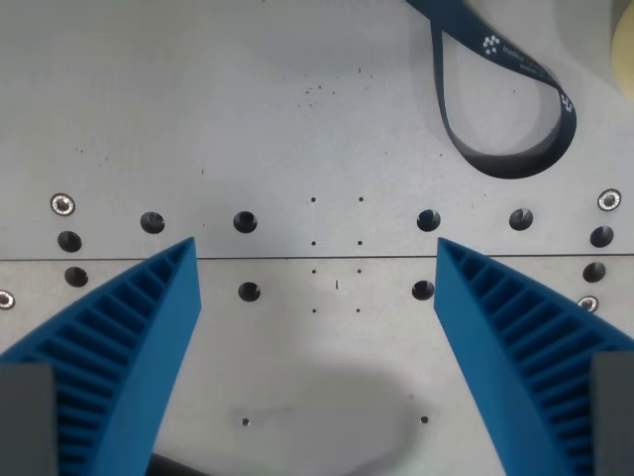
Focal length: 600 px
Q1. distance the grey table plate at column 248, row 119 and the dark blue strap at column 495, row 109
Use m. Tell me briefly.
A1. Somewhere around 0.175 m.

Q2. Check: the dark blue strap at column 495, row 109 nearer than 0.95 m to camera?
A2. Yep

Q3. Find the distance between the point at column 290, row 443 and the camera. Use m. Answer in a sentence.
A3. I'd estimate 0.552 m.

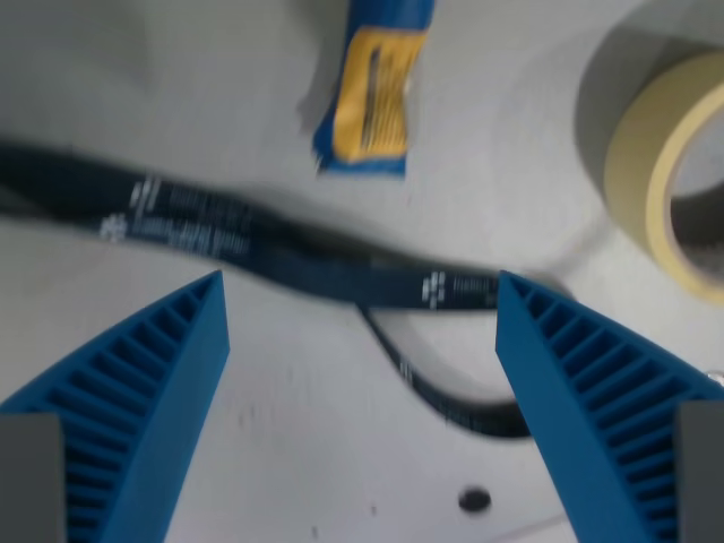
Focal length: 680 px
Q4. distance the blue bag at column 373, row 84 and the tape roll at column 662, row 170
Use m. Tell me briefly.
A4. Somewhere around 0.113 m.

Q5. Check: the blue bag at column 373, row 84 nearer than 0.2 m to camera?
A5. Nope

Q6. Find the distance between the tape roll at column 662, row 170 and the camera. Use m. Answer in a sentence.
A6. I'd estimate 0.258 m.

